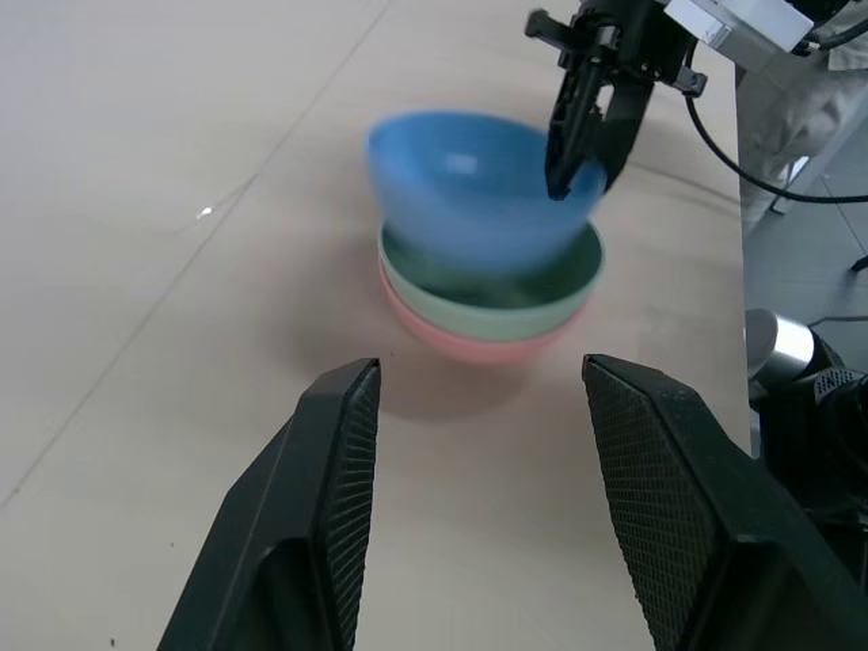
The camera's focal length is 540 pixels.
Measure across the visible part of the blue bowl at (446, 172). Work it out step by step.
Physical size: about 12.9 cm
Endpoints: (371, 133), (573, 240)
Size in pixels = sqrt((573 - 371)^2 + (240 - 133)^2) = 229 px
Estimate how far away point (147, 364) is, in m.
0.33
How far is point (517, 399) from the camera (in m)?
0.32
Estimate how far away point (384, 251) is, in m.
0.30
